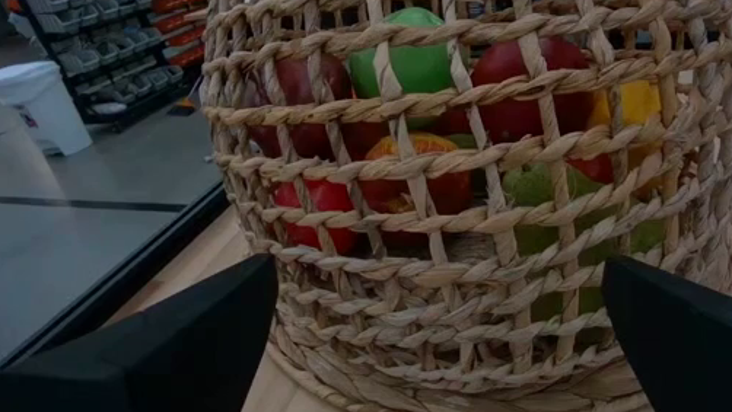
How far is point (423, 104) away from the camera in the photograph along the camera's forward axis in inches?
6.69

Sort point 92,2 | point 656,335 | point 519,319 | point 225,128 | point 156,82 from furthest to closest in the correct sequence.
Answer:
point 156,82 > point 92,2 > point 225,128 > point 519,319 > point 656,335

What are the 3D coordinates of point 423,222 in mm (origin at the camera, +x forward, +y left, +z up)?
(183, -23, -6)

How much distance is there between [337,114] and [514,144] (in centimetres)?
6.8

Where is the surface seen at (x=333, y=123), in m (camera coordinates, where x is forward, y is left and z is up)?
(0.188, 0.013, 0.033)

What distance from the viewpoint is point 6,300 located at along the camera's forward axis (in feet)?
7.656

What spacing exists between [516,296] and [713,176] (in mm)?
105

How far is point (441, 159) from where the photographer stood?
0.174 m

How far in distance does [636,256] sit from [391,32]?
0.136 meters

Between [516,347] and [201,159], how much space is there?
3.398 metres

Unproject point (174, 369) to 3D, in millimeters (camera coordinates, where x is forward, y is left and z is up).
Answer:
(69, 27, -23)

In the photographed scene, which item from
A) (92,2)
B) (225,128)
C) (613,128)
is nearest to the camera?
(613,128)

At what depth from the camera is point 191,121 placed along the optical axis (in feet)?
13.537

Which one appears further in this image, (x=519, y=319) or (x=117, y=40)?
(x=117, y=40)

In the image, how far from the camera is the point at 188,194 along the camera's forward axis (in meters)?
2.916

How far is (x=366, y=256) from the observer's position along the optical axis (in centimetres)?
21.2

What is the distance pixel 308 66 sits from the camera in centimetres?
18.8

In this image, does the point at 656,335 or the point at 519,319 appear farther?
the point at 519,319

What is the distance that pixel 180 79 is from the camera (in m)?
4.750

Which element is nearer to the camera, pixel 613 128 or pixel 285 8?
pixel 613 128

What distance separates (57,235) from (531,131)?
3.210 metres

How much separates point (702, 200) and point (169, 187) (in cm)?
317.5

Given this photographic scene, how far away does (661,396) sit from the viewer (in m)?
0.085
